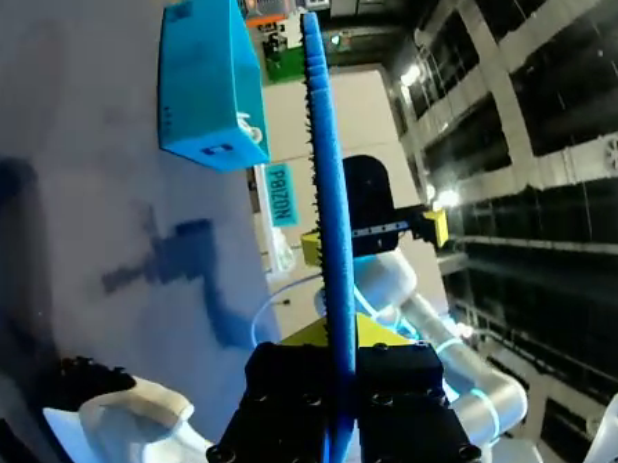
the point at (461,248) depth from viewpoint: 6361 millimetres
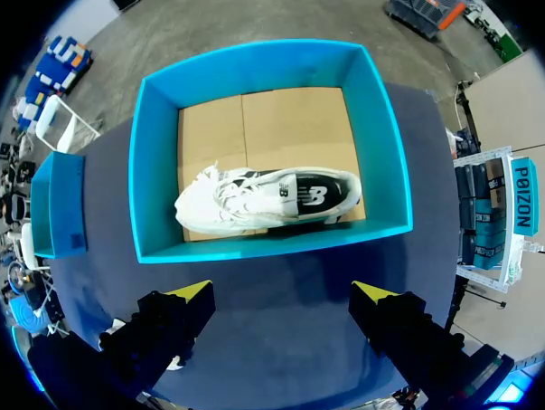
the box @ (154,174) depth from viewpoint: 267 millimetres
